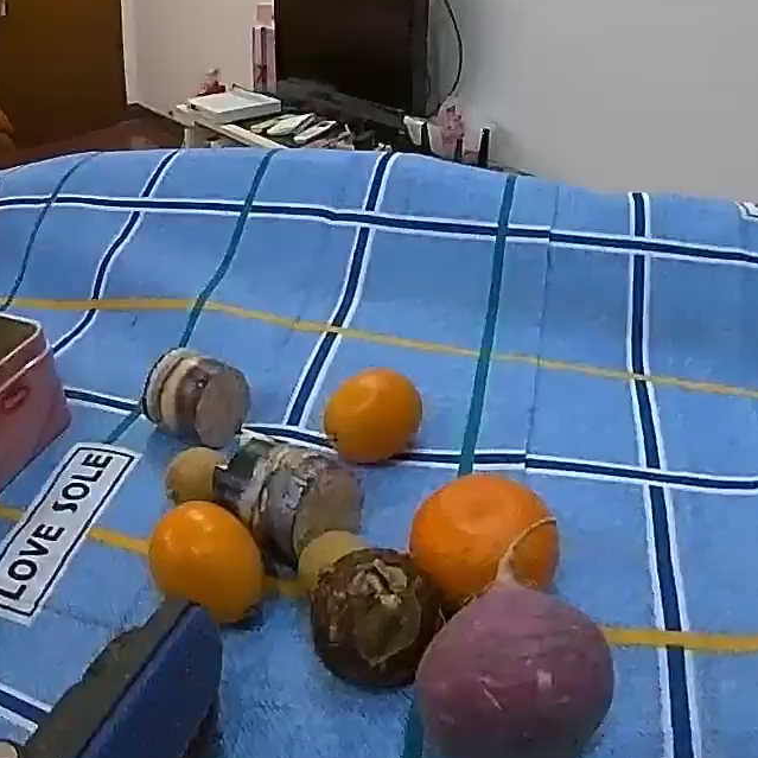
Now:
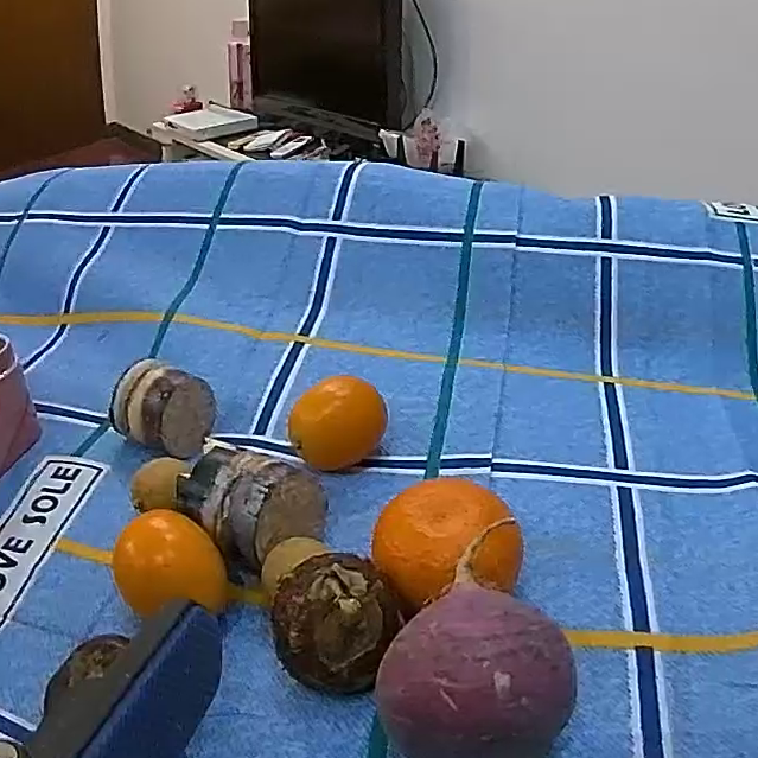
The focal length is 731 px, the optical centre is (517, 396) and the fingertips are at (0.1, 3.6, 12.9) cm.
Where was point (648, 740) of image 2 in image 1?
[678, 738]
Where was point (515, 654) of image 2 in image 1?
[558, 652]
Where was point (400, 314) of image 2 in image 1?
[433, 307]
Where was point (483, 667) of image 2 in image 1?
[526, 665]
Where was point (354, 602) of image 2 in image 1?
[394, 597]
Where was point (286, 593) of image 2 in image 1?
[326, 587]
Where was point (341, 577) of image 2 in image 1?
[381, 572]
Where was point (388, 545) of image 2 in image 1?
[427, 540]
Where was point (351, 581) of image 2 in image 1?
[392, 577]
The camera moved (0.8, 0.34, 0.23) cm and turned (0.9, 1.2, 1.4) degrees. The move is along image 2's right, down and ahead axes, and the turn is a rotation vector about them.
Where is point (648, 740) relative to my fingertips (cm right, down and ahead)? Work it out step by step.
Same point in image 1: (678, 738)
Lens distortion: too large to triangulate
Depth: about 18.7 cm
Right of the camera: about 3.7 cm
Down from the camera: about 9.7 cm
From the fingertips = (right, down, depth) - fingertips = (3.7, 9.7, 18.7) - (0.1, 3.6, 12.9) = (3.6, 6.1, 5.8) cm
Between the fingers? no
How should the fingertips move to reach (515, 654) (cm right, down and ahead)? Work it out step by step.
Same point in image 1: (558, 652)
Lens distortion: small
Without the rotation = (558, 652) rotated by (-0.9, -1.2, -1.4) degrees = (549, 664)
Parallax in x = 549 - 515 = 34 px
Pixels from centre = 549 - 517 = 32 px
Depth = (focal length * move right - pixels from centre * move ahead) / parallax = (731 * 0.8 - 32 * 0.23) / 34 = (584.8 - 7.36) / 34 = 577.44 / 34 = 17.0 cm
Right of the camera: about 0.0 cm
Down from the camera: about 6.3 cm
From the fingertips = (right, down, depth) - fingertips = (0.0, 6.3, 17.0) - (0.1, 3.6, 12.9) = (-0.1, 2.7, 4.1) cm
Between the fingers? no
